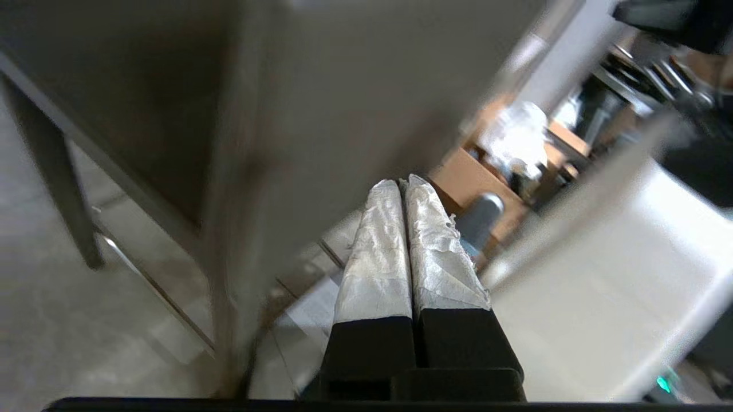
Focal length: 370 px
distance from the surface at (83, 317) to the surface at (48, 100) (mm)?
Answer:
The real-world distance between the surface at (83, 317) and the surface at (48, 100) is approximately 560mm.
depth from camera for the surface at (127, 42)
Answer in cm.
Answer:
The range from the camera to the surface at (127, 42) is 39.3cm.
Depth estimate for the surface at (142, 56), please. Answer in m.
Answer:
The range from the camera to the surface at (142, 56) is 0.389m.
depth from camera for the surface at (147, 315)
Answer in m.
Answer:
The surface at (147, 315) appears at a camera distance of 0.754m.
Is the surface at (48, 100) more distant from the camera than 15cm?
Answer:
Yes
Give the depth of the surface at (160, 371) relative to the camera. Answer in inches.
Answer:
In this image, the depth of the surface at (160, 371) is roughly 27.7in.
